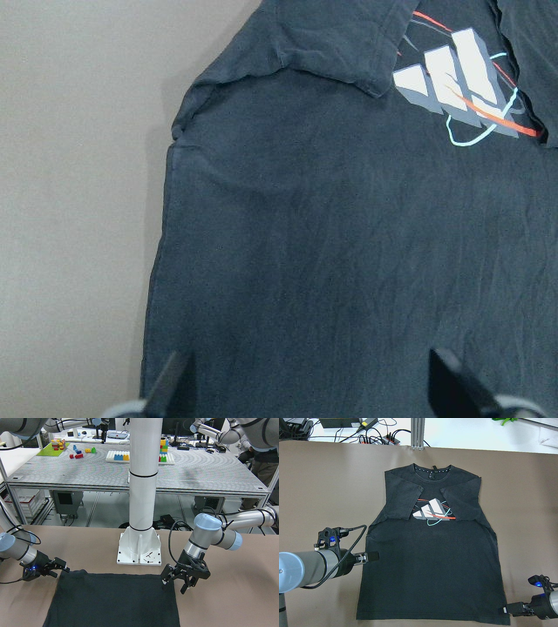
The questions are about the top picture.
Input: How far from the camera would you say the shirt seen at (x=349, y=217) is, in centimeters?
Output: 31.0 cm
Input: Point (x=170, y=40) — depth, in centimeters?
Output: 28.8 cm
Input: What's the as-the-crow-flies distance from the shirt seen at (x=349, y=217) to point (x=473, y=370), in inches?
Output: 6.6 in
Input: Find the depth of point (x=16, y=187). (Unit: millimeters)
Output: 228 mm
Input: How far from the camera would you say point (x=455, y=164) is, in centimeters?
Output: 35.9 cm
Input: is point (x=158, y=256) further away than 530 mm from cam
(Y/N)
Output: N
